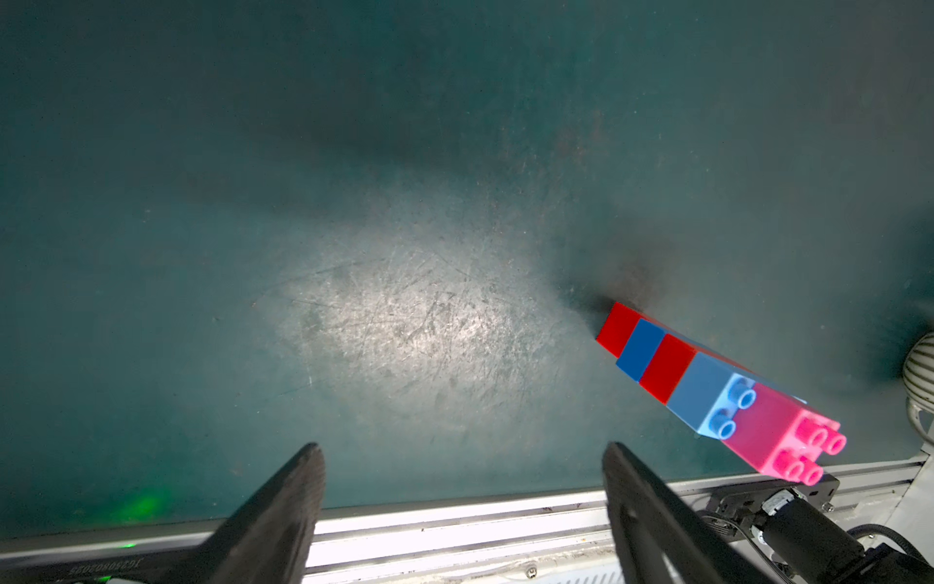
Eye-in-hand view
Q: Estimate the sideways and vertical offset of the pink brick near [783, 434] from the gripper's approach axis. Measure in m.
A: 0.135 meters to the right, then 0.027 meters down
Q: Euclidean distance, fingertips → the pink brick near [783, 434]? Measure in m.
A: 0.142 meters
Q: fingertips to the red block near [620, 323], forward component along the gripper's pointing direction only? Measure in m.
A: 0.126 meters
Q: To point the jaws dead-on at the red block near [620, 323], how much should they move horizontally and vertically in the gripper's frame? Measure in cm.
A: 10.8 centimeters to the right, then 3.5 centimeters down
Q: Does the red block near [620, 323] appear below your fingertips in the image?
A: no
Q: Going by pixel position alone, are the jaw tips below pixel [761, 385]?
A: yes
